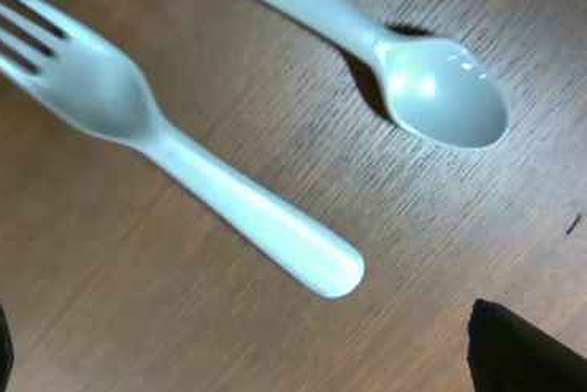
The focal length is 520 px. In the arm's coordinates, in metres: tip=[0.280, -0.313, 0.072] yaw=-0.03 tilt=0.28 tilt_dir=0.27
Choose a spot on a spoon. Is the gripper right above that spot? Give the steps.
Spoon: at (445, 100)
Where the gripper would land: (166, 176)
Gap right in the picture ≈ 0.094 m
Gap up in the picture ≈ 0.020 m
Picture right, in the arm's axes = (cos(yaw), sin(yaw)) = (cos(-0.03), sin(-0.03)) = (1.000, -0.030)
Picture up, in the arm's axes = (-sin(yaw), cos(yaw)) = (0.030, 1.000)
Move = gap right × picture right + gap up × picture up = 0.094 × (1.000, -0.030) + 0.020 × (0.030, 1.000) = (0.095, 0.017) m
Goal = tip + move = (0.280, -0.313) + (0.095, 0.017) = (0.375, -0.296) m
Length of the move = √(0.095² + 0.017²) = 0.097 m
Lined up (within 0.02 m)? 0.097 ≥ 0.02, so no
